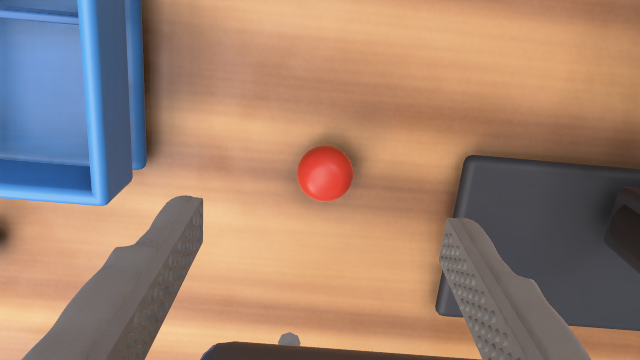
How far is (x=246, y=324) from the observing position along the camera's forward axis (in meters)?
0.25

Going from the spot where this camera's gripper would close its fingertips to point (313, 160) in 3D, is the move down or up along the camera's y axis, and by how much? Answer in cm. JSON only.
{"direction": "up", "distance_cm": 2.5}

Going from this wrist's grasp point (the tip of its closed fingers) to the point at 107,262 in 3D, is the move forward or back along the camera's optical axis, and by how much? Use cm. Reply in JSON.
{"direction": "back", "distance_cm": 4.7}

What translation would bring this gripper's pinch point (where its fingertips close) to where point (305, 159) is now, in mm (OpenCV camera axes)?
(-7, -25, 35)

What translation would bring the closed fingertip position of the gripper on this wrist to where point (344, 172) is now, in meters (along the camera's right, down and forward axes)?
(0.009, -0.020, 0.033)

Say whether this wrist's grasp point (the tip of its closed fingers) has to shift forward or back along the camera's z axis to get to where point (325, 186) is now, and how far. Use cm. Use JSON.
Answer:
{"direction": "forward", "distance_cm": 3.3}

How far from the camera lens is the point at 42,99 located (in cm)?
19.9

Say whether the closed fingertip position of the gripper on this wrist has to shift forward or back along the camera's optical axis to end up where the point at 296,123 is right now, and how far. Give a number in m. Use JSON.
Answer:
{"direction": "forward", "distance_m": 0.045}

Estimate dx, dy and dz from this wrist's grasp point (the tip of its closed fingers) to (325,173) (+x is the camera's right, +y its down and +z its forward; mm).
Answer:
(1, -19, 31)

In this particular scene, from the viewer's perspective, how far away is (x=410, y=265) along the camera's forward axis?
23.7 cm

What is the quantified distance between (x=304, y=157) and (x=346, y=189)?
2.2 cm

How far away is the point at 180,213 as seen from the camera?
0.489 feet

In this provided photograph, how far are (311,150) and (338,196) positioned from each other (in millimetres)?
22

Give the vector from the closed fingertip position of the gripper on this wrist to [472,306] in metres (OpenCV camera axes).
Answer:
(0.040, 0.017, -0.035)

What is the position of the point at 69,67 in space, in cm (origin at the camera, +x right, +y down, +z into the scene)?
(-9.9, -4.4, 19.5)

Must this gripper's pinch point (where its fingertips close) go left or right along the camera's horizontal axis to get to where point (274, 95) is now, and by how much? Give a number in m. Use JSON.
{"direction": "left", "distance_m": 0.020}

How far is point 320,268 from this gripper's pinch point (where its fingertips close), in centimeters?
7.4

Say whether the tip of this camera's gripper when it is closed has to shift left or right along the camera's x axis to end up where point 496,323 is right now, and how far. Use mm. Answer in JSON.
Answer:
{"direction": "right", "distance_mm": 41}

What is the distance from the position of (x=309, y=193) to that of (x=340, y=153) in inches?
0.82

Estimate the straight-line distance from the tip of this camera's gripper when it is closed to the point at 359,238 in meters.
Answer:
0.07
